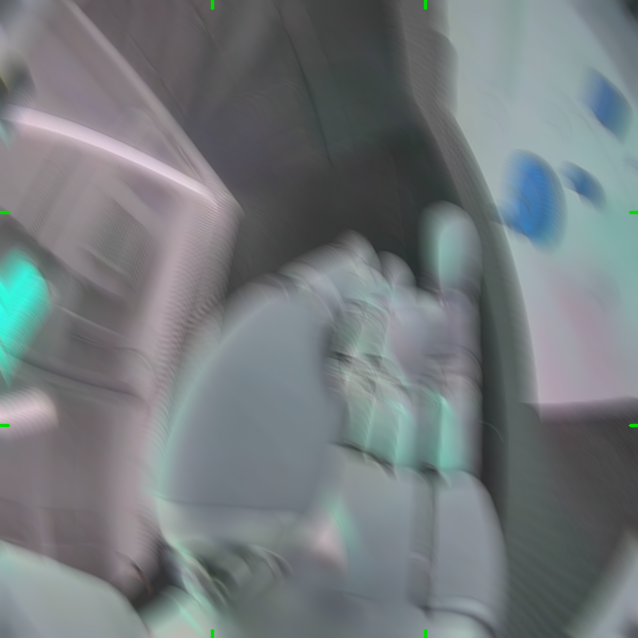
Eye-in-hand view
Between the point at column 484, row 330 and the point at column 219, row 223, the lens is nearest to the point at column 484, row 330.
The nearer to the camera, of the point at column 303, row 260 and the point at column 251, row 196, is the point at column 303, row 260.
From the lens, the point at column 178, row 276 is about 1597 mm away.
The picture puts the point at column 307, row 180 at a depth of 1197 mm.
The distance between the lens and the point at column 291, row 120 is 1016 mm.
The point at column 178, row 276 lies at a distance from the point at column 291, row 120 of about 1371 mm.
